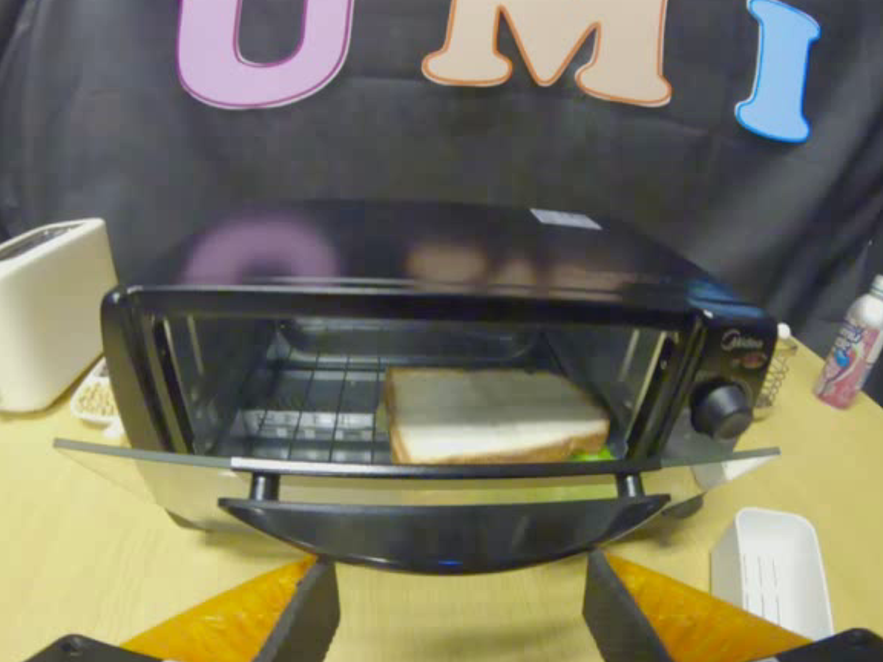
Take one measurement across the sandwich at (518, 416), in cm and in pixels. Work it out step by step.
Real size ≈ 11.1 cm
Opposite edges: (388, 416), (607, 416)
Size in the image = 607 - 388 = 219 px
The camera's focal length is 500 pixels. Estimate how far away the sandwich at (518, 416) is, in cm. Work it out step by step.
Depth = focal length × real size / size in the image = 500 × 11.1 / 219 = 25.3 cm
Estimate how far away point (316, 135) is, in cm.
55.0
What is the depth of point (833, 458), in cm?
40.0
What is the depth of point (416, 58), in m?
0.503
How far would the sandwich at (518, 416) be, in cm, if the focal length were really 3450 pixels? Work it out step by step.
Depth = focal length × real size / size in the image = 3450 × 11.1 / 219 = 174.9 cm
